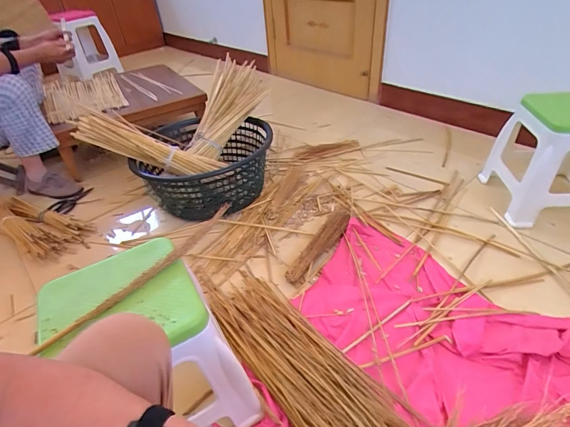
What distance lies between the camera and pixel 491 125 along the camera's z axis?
185.8 cm

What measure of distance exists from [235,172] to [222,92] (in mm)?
395

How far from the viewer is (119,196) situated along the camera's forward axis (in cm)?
139.8

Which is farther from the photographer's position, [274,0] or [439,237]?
[274,0]

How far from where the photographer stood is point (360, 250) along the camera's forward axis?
106.2cm

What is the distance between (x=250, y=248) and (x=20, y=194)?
3.578ft

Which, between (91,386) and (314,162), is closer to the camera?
(91,386)

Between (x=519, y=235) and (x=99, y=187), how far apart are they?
59.95 inches

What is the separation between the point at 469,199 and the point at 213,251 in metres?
0.887

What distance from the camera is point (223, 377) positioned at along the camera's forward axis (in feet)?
2.003

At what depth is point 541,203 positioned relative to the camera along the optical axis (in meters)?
1.037

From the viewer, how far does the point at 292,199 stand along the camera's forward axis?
1.263 meters

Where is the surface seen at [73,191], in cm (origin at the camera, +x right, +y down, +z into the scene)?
(-86.7, -9.0, 142.7)

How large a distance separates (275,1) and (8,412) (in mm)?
2713

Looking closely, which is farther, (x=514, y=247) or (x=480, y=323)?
(x=514, y=247)

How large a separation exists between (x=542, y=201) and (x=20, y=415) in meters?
1.249

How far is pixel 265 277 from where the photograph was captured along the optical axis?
99.7 cm

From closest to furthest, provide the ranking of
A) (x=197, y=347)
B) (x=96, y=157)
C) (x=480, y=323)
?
1. (x=197, y=347)
2. (x=480, y=323)
3. (x=96, y=157)

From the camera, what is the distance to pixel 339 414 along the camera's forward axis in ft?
2.171

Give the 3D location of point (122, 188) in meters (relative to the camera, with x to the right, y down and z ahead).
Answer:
(-0.659, -0.103, 1.418)

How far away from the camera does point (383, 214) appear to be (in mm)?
1192

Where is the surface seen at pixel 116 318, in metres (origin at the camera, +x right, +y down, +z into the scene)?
(-0.190, 0.119, 0.394)

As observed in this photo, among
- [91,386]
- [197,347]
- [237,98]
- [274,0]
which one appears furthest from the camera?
[274,0]
